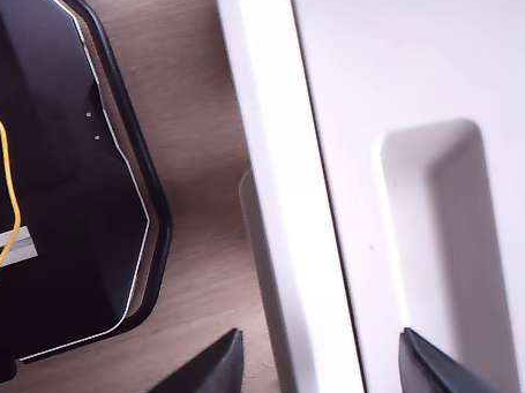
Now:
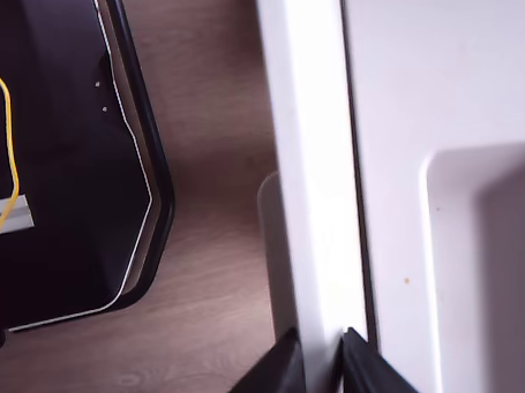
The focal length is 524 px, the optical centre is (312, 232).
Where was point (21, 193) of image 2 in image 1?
[22, 224]
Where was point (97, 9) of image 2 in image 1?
[83, 43]
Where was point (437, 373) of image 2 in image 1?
hidden
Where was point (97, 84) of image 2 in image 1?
[88, 114]
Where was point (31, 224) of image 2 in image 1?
[35, 254]
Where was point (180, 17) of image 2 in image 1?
[163, 45]
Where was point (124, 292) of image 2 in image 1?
[128, 314]
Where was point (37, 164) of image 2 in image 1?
[36, 195]
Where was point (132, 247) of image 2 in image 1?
[133, 269]
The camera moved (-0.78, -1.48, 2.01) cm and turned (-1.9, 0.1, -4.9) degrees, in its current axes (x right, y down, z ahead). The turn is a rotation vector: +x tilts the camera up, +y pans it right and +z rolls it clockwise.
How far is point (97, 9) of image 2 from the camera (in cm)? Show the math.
Same point in image 1: (83, 43)
Lens distortion: small
Without the rotation = (83, 43) rotated by (1.9, -0.1, 4.9) degrees = (97, 4)
Shift in y = 4 − 9 = -5 px, too small to triangulate
Estimated depth ≈ 65.9 cm
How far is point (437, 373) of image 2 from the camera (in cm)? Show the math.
Same point in image 1: hidden, so can't triangulate
Estimated depth ≈ 15.7 cm
